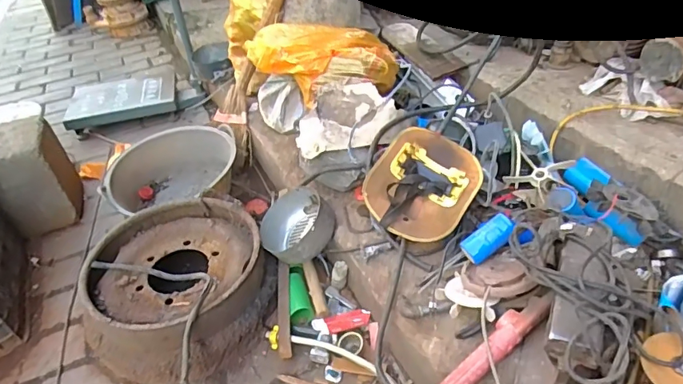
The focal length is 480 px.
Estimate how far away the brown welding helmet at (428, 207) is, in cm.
100.5
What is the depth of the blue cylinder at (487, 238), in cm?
89.4
